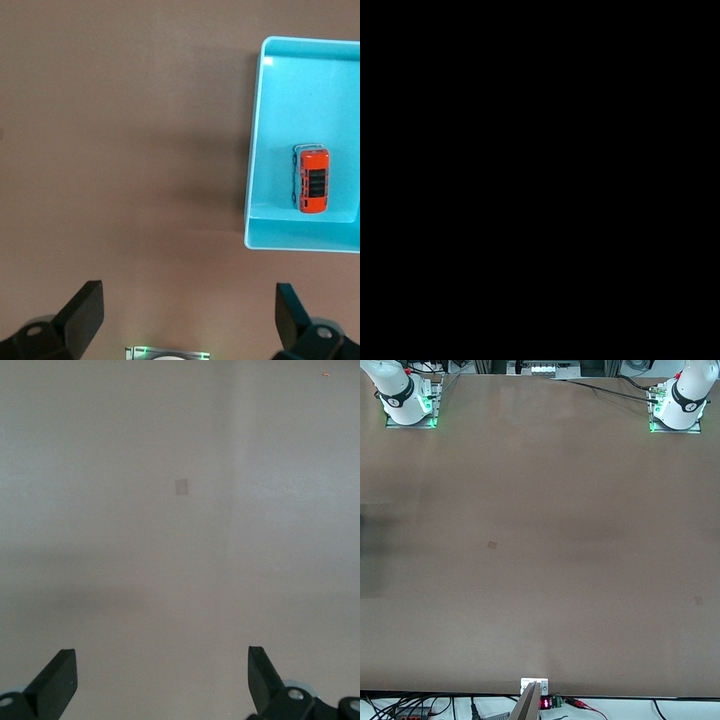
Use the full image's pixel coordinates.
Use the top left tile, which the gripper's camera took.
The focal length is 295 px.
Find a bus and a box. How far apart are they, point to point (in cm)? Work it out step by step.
Bus: pixel (312, 181), depth ≈ 49.0 cm
Box: pixel (347, 99), depth ≈ 50.6 cm
Difference in the image plane ≈ 15.7 cm
Depth difference = 50.6 − 49.0 = 1.6 cm
Total distance = √(difference in the image plane² + depth difference²) = √(15.7² + 1.6²) = 15.8 cm
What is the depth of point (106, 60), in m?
0.488
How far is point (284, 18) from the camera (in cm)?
46.9
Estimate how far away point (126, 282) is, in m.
0.613
